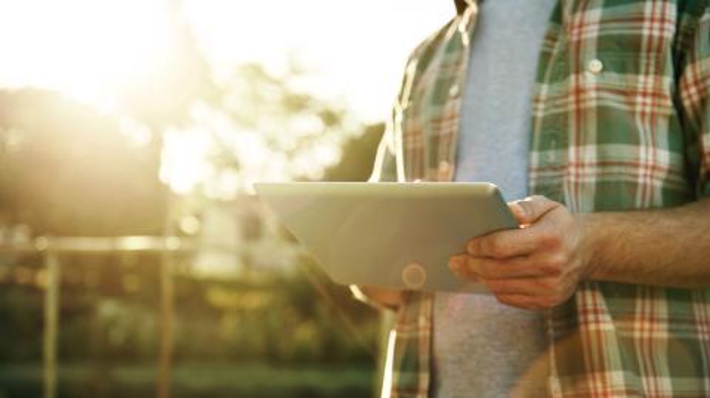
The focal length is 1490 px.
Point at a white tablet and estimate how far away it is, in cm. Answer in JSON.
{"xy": [388, 227], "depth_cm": 141.3}
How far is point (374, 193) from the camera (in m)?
1.342
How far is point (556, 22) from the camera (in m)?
1.655
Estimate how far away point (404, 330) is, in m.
1.705
